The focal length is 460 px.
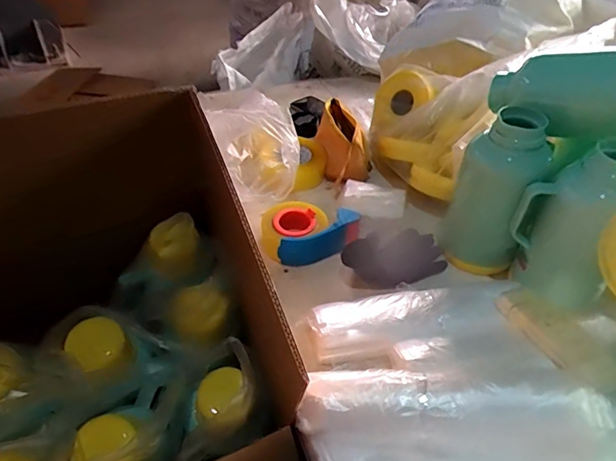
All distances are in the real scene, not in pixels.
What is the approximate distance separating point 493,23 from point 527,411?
2.652ft

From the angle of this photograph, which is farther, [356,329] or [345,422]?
[356,329]

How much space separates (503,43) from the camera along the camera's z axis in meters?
0.978

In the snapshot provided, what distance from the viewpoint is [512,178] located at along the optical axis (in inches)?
27.91

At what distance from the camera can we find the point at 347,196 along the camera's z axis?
0.853 meters

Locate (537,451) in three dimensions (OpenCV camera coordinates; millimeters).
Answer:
(256, 248, 517)

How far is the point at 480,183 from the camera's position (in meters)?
0.740

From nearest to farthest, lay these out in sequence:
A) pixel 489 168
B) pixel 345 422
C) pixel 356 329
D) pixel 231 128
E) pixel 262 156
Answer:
pixel 345 422, pixel 356 329, pixel 489 168, pixel 231 128, pixel 262 156

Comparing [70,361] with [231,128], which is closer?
[70,361]

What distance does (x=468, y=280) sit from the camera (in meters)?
0.772

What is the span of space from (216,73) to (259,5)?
31.89 inches

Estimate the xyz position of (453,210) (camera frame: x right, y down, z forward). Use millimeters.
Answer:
(251, -34, 794)

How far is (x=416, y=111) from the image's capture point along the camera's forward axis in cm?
93.8

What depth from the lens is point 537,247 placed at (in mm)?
705

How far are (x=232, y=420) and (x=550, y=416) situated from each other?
0.376m

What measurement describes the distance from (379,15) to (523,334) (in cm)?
108.9

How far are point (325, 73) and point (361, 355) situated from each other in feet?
3.513

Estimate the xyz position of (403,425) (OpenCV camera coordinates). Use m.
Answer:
(0.110, 0.225, 0.530)

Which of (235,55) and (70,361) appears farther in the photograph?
(235,55)

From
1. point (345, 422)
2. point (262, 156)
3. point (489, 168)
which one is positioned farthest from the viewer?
point (262, 156)

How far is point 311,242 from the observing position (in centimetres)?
77.0

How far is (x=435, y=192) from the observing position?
86.6cm

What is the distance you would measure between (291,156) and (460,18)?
1.792 ft
